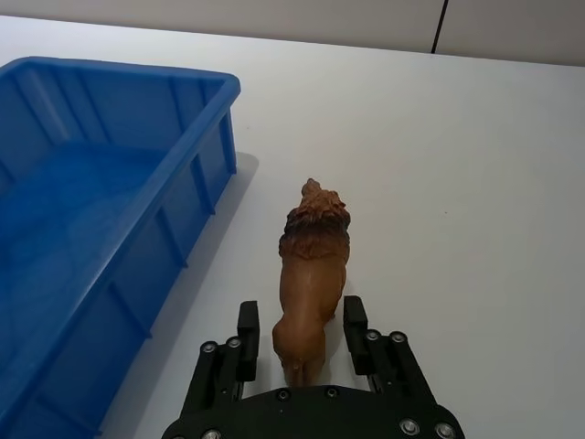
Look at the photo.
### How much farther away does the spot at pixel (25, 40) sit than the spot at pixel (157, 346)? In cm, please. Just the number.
29.1

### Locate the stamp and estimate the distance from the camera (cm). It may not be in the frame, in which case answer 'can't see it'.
can't see it

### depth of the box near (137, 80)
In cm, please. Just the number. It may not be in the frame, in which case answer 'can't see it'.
26.0

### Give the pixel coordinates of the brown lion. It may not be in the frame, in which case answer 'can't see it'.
(311, 260)

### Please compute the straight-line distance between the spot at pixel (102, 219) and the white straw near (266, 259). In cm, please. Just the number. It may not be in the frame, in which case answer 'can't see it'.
can't see it

